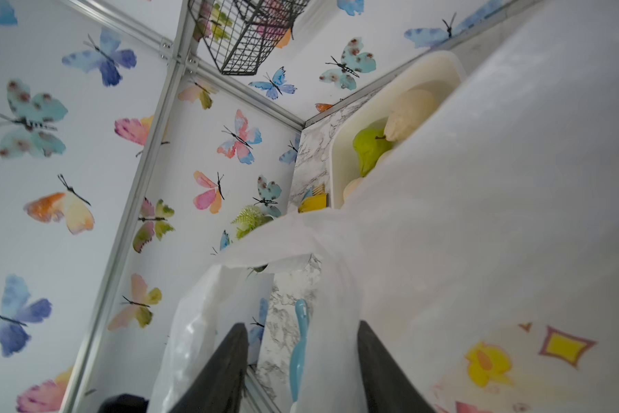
from the fingertips, is the green pear under 60 centimeters away
A) Yes B) No
=> A
In the left-right direction, how far is the white tray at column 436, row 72 from the fingers?
A) left: 22 centimeters B) right: 22 centimeters
=> B
wrist cam: the white tray above or below the jaws' center line, how far
A) up: 10 centimeters B) down: 10 centimeters
=> A
